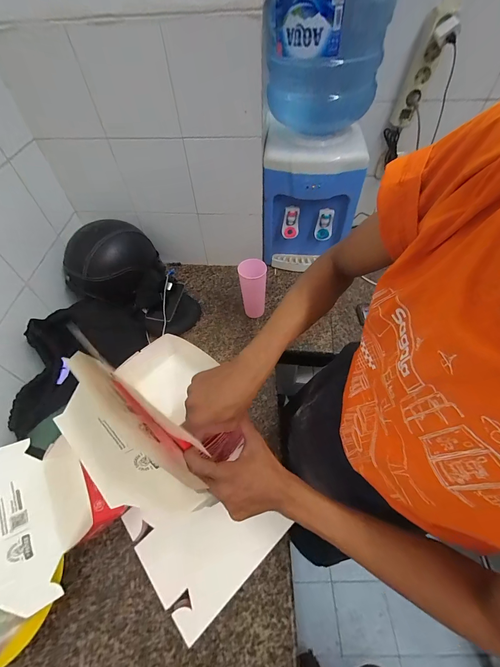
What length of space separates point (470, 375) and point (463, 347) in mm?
22

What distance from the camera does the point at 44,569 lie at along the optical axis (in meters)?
0.47

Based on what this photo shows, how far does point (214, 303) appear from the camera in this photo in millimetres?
899

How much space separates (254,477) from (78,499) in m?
0.41

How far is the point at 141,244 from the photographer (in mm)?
812

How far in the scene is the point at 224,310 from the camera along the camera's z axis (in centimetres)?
87.9

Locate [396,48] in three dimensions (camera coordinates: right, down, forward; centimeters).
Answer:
(33.8, -65.9, 64.6)

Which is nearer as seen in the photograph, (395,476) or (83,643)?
(395,476)

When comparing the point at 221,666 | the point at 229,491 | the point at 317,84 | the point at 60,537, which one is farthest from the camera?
the point at 317,84

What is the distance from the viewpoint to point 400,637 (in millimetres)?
1015

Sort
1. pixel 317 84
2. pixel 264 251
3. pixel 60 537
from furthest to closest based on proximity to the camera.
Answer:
pixel 264 251 → pixel 317 84 → pixel 60 537

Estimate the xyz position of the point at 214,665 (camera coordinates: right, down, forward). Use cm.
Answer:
(-5.4, 51.6, 43.3)

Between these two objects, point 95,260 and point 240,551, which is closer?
point 240,551

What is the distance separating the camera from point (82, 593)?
1.602 ft

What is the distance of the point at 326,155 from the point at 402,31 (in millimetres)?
273

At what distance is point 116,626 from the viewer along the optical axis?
18.27 inches

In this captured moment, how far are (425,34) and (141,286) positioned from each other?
950 mm

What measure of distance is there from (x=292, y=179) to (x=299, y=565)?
1.44m

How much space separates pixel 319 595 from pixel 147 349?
4.184 ft

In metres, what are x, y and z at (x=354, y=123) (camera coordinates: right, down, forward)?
(0.259, -0.517, 0.689)

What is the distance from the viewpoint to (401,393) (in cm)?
29.1

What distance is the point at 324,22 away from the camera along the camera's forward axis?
518 millimetres
